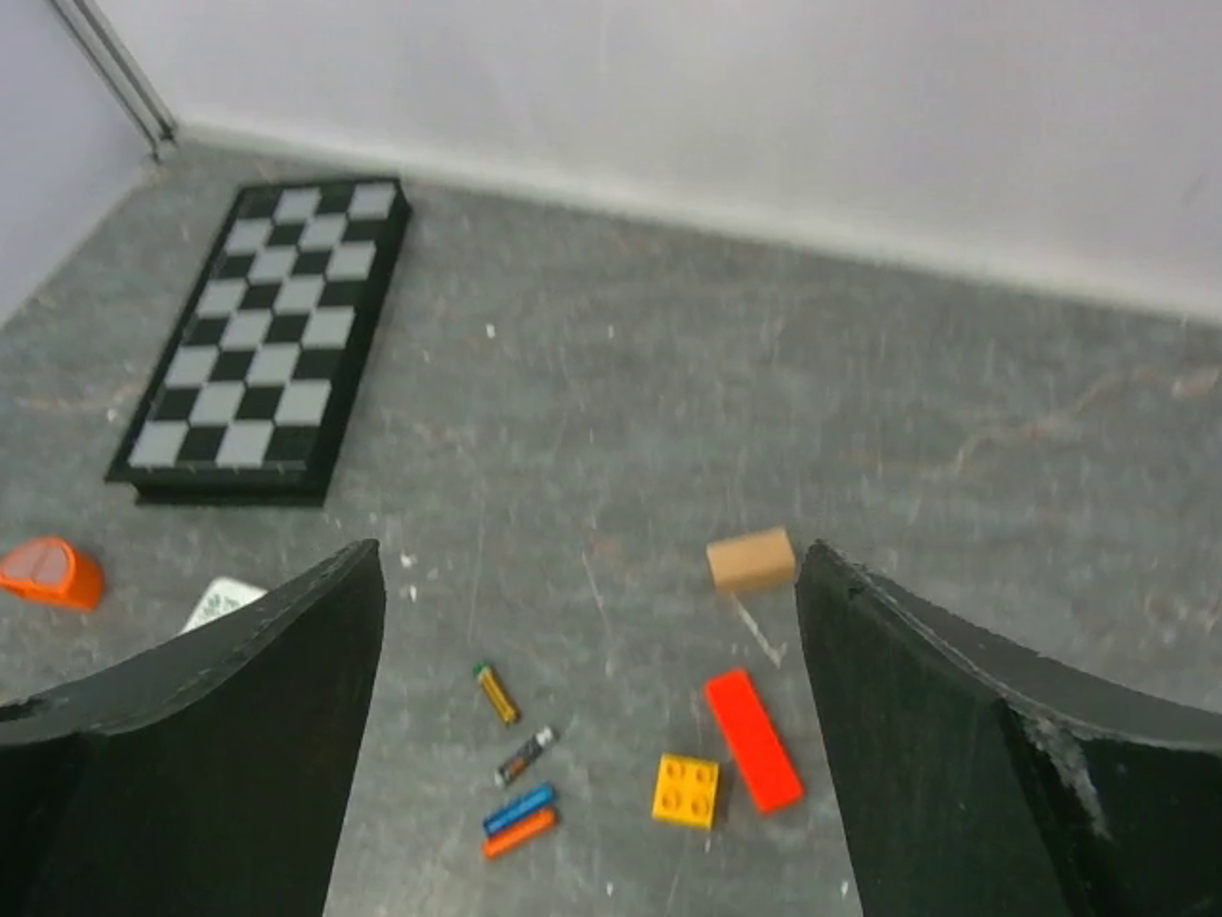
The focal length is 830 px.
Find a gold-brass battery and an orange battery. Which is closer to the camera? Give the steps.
Gold-brass battery: at (487, 679), depth ≈ 50.5 cm
Orange battery: at (545, 816), depth ≈ 45.8 cm
Comparison: 45.8 < 50.5
Closer to the camera: orange battery
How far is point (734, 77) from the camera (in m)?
0.597
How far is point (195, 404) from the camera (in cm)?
62.0
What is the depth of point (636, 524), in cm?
55.3
